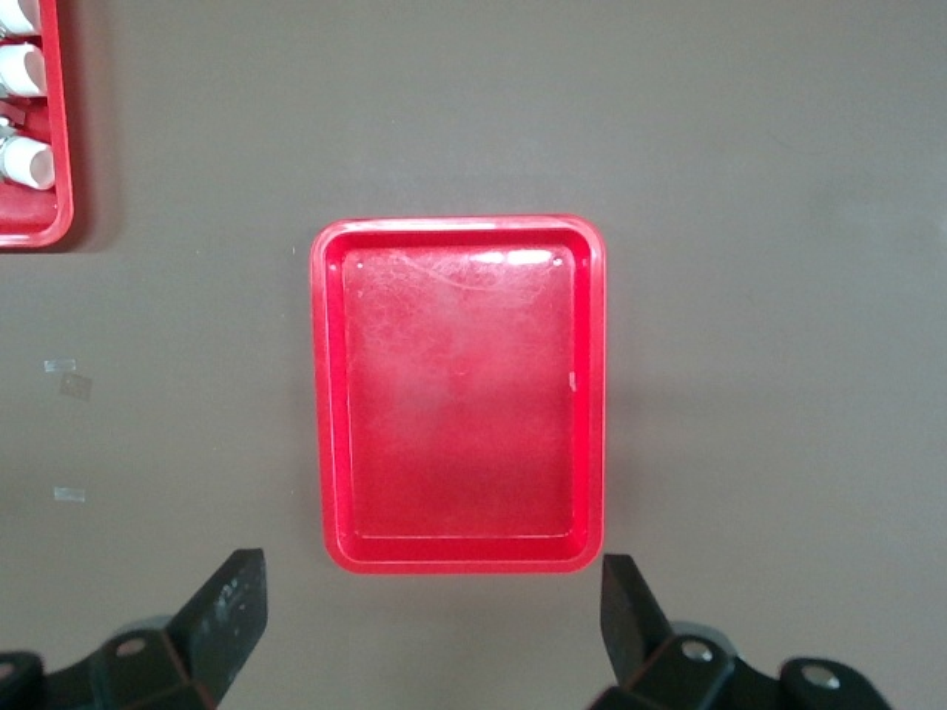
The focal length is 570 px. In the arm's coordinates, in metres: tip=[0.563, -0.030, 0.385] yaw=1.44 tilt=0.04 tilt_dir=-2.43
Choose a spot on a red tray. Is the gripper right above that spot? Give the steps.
Red tray: at (459, 329)
Where the gripper would land: (475, 384)
Offset right in the picture ≈ -0.015 m
Offset up in the picture ≈ 0.053 m
Picture right, in the arm's axes = (cos(yaw), sin(yaw)) = (cos(1.44), sin(1.44)) = (0.130, 0.991)
Picture up, in the arm's axes = (-sin(yaw), cos(yaw)) = (-0.991, 0.130)
Move = offset right × picture right + offset up × picture up = -0.015 × (0.130, 0.991) + 0.053 × (-0.991, 0.130) = (-0.054, -0.008) m
Target = tip + move = (0.563, -0.030) + (-0.054, -0.008) = (0.509, -0.038) m
Length of the move = √((-0.054)² + (-0.008)²) = 0.055 m
Lined up (within 0.02 m)? 0.055 ≥ 0.02, so no
